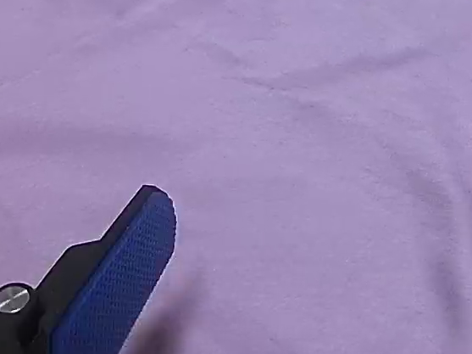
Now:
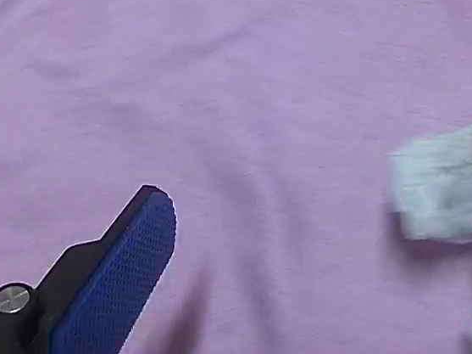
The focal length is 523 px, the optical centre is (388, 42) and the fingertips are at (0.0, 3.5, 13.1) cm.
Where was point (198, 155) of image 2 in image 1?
[391, 159]
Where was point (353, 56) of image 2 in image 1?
out of view
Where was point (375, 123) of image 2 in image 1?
out of view
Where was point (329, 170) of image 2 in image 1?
out of view
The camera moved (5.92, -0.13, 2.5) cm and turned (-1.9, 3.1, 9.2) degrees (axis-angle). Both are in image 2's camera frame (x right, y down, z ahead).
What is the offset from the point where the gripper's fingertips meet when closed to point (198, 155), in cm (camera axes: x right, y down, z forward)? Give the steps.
Same point in image 1: (391, 159)
Lens distortion: noticeable, but triangulation still works here
Corrected for the turn = (391, 159) rotated by (1.9, -3.1, -9.2) degrees = (380, 141)
Shift in x = 380 - 198 = 182 px
Pixels from centre = 380 - 388 = -8 px
Depth = (focal length × move right - pixels from centre × move ahead) / shift = (523 × 5.92 - (-8) × 2.5) / 182 = (3096.16 - (-20)) / 182 = 3116.16 / 182 = 17.1 cm
Right of the camera ≈ -6.6 cm
Down from the camera ≈ 3.9 cm
Offset = (right, down, depth) - fingertips = (-6.6, 3.9, 17.1) - (0.0, 3.5, 13.1) = (-6.6, 0.4, 4.0) cm
Would closing now pinch that exact spot? no
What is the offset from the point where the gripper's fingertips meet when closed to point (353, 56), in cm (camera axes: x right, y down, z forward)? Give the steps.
Same point in image 1: out of view, so can't triangulate
Depth ≈ 19.0 cm
Right of the camera = (x - centre x) × depth / focal length = (353 - 388) × 19.0 / 523 = -1.3 cm
Down from the camera = (y - centre y) × depth / focal length = (56 - 42) × 19.0 / 523 = 0.5 cm
Offset = (right, down, depth) - fingertips = (-1.3, 0.5, 19.0) - (0.0, 3.5, 13.1) = (-1.3, -3.0, 5.9) cm
Would closing now pinch that exact spot? no
